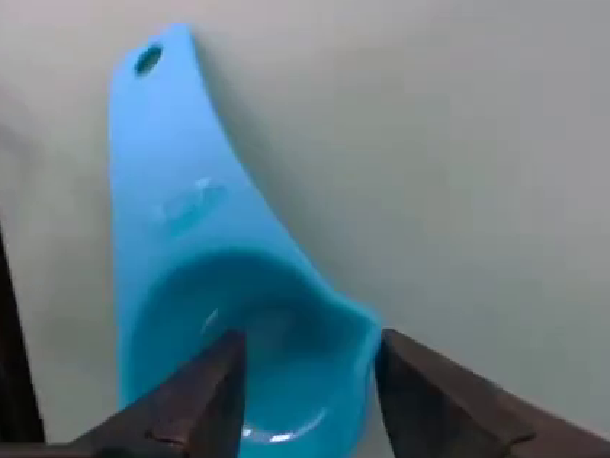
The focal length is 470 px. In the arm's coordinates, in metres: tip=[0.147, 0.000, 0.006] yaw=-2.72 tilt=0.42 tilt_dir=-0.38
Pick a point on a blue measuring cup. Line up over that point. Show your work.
Blue measuring cup: pixel (221, 291)
Going straight down, the gripper lands at: (317, 342)
Gap right in the picture ≈ -0.026 m
Gap up in the picture ≈ 0.012 m
Picture right, in the arm's axes = (cos(yaw), sin(yaw)) = (cos(-2.72), sin(-2.72)) = (-0.912, -0.409)
Picture up, in the arm's axes = (-sin(yaw), cos(yaw)) = (0.409, -0.912)
Move = gap right * picture right + gap up * picture up = -0.026 * (-0.912, -0.409) + 0.012 * (0.409, -0.912) = (0.029, 0.000) m
Goal = tip + move = (0.147, 0.000) + (0.029, 0.000) = (0.176, 0.000) m
Length of the move = sqrt(0.029^2 + 0.000^2) = 0.029 m
Lined up to begin with (within 0.02 m)? 0.029 >= 0.02, so no
